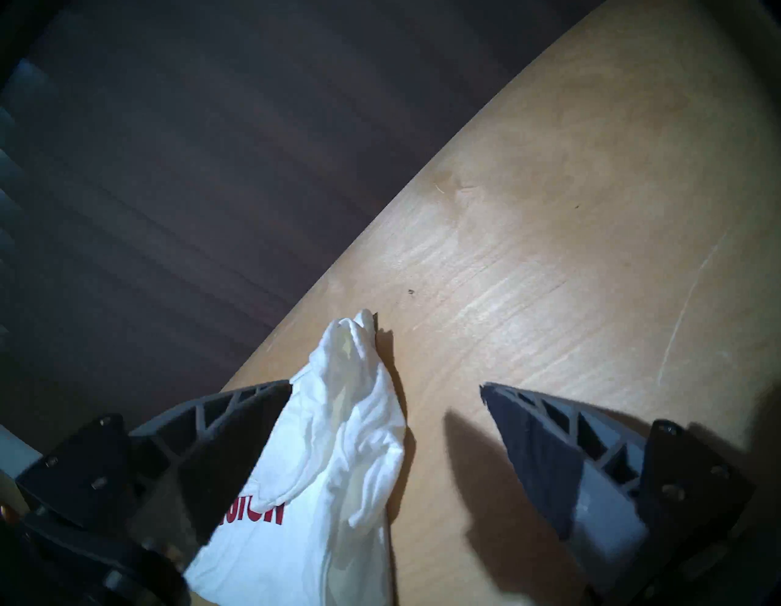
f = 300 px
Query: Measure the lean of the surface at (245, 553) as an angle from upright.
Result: 90°.
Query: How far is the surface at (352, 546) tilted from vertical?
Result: 5°.
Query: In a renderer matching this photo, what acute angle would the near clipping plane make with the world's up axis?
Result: 30°.
